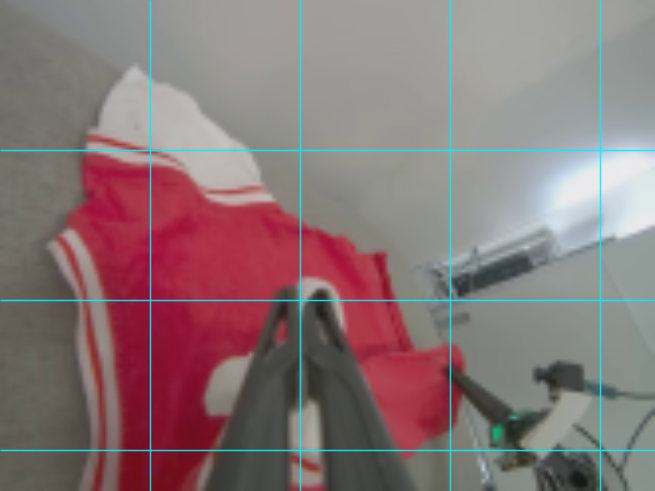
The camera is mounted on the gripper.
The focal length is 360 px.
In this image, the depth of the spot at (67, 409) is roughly 14.2 cm.
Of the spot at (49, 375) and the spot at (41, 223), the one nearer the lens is the spot at (49, 375).
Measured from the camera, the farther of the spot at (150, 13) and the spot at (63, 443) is the spot at (150, 13).
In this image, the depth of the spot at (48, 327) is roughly 14.9 cm.
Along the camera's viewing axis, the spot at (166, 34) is 39.3 cm out.
